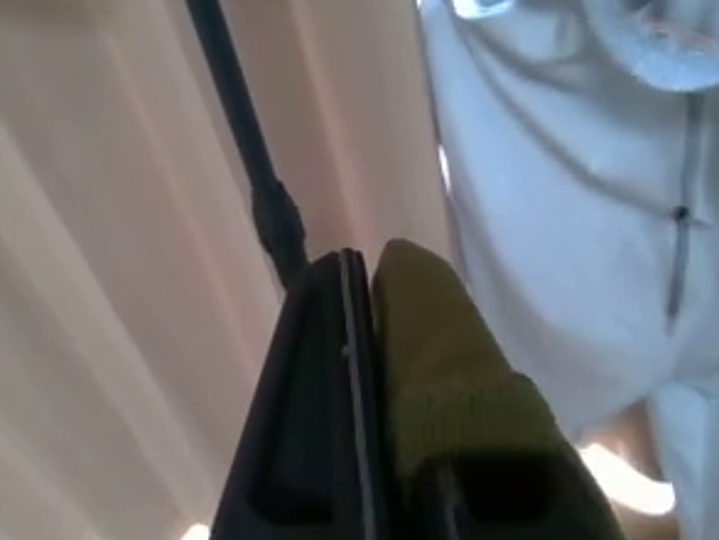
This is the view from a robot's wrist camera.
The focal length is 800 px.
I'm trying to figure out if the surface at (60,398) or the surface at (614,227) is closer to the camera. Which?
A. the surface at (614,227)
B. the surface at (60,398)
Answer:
A. the surface at (614,227)
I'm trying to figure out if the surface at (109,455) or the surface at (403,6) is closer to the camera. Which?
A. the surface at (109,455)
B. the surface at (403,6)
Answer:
B. the surface at (403,6)
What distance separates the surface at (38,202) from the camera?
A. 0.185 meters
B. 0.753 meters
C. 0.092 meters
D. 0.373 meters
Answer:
B. 0.753 meters
